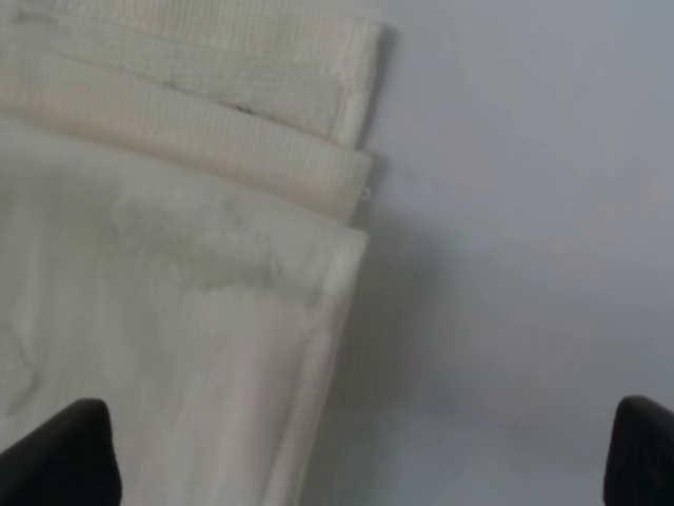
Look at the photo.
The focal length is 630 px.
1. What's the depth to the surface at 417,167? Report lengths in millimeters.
161 millimetres
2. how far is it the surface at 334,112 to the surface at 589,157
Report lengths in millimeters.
64 millimetres
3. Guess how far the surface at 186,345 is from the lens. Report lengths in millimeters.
170 millimetres
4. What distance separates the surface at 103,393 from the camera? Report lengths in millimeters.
174 millimetres
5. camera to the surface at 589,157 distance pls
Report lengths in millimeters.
159 millimetres
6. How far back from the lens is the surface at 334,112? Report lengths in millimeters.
158 millimetres
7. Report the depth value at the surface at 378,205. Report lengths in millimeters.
163 millimetres
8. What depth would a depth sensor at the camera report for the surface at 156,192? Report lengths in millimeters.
156 millimetres
